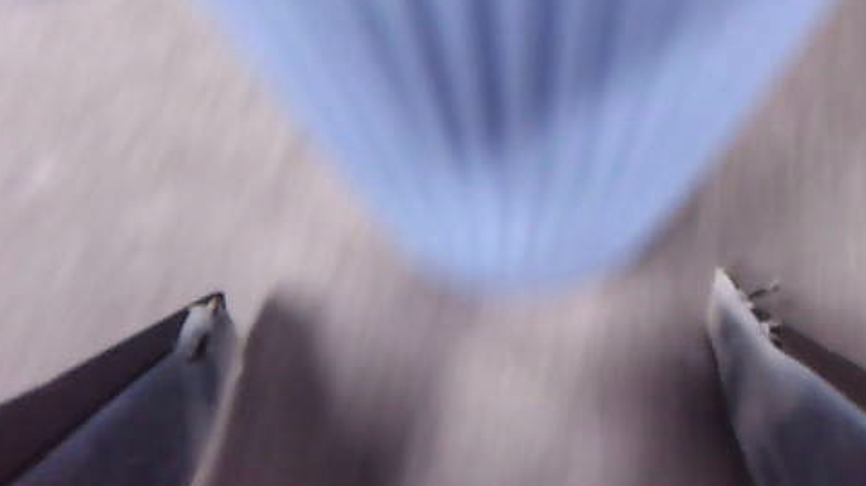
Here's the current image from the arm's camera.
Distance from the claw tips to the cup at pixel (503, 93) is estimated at 7 centimetres.
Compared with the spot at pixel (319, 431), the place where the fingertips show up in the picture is higher.
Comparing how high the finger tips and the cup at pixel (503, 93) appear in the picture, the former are lower.
